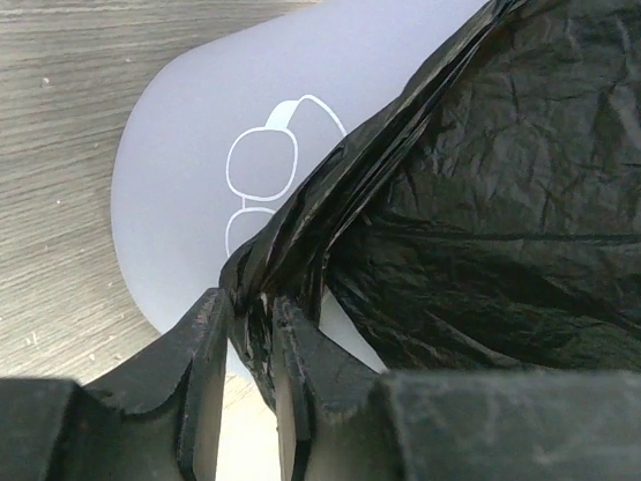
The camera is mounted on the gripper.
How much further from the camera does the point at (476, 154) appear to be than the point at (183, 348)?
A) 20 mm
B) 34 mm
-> A
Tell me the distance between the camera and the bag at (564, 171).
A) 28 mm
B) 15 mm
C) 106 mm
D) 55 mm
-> C
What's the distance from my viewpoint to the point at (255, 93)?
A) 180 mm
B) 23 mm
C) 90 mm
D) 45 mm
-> A
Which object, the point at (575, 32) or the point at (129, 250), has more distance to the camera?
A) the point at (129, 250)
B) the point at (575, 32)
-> A
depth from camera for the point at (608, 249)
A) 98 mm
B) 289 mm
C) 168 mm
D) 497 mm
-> A
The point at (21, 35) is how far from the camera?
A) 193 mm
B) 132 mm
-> A
